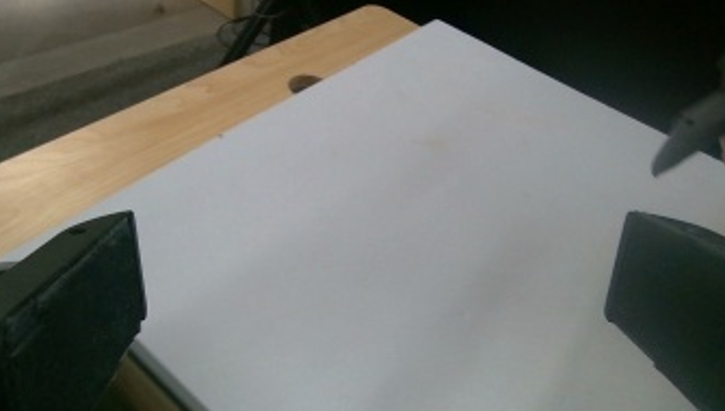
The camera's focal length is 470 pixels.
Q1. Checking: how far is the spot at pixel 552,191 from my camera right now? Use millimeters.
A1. Maybe 459 mm.

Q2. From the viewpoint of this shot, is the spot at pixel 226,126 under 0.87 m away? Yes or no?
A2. yes

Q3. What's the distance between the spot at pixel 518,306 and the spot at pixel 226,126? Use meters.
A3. roughly 0.302 m

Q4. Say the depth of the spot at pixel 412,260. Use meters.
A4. Around 0.359 m.

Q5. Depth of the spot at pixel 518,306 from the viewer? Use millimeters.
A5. About 353 mm from the camera.

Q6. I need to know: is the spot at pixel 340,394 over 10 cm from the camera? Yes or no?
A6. yes

